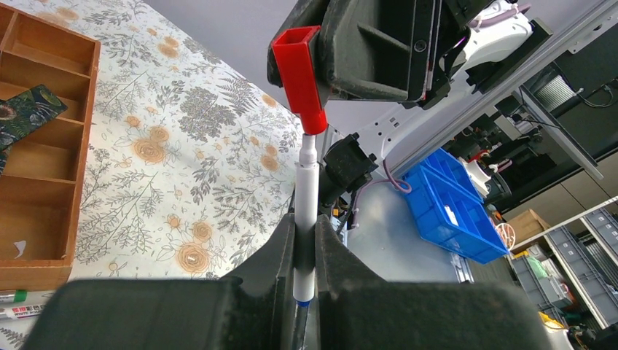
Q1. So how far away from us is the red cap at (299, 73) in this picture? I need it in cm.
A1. ~9.4 cm

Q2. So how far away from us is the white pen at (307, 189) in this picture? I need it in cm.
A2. ~11.8 cm

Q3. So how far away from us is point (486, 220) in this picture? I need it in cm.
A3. ~98.8 cm

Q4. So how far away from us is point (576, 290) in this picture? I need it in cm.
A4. ~303.3 cm

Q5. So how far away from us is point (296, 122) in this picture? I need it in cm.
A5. ~78.4 cm

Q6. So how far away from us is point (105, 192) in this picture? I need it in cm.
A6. ~37.0 cm

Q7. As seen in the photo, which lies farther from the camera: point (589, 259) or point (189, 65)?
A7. point (589, 259)

